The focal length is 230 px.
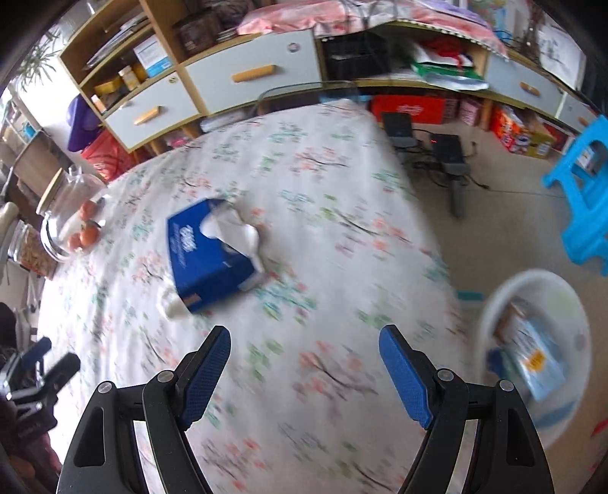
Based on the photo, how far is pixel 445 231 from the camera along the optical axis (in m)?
0.507

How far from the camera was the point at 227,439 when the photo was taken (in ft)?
0.451

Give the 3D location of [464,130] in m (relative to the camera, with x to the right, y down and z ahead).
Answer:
(0.626, -0.541, 0.642)

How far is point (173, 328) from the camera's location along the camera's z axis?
0.603ft

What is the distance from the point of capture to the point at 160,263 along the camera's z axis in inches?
8.51

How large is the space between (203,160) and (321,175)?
17.0cm

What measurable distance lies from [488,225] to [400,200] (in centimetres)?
51.2

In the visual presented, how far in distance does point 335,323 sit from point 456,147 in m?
0.581

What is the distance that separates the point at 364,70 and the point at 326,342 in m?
0.713

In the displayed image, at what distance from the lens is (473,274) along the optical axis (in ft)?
1.478

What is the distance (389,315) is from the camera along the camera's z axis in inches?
6.11

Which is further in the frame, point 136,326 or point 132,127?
point 132,127

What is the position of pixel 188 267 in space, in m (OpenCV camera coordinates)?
(-0.093, 0.000, 0.170)

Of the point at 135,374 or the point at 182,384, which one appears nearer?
the point at 182,384

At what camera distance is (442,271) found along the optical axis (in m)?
0.162

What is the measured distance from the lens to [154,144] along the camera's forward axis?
2.253ft

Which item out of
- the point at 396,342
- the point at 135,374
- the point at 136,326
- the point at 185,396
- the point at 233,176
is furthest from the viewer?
the point at 233,176
